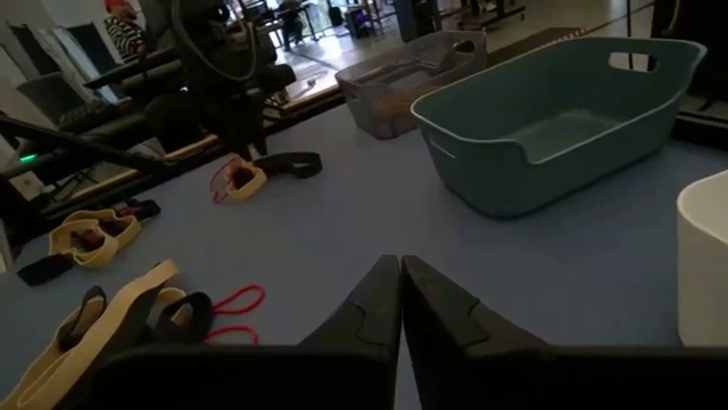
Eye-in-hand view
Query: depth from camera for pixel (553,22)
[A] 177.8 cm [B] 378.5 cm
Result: [B] 378.5 cm
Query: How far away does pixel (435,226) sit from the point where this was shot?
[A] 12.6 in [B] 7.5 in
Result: [A] 12.6 in
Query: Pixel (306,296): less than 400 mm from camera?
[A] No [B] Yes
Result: [B] Yes
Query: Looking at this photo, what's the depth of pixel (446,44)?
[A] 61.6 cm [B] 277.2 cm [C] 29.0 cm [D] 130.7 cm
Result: [A] 61.6 cm
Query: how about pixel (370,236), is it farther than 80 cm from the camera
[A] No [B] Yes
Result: [A] No
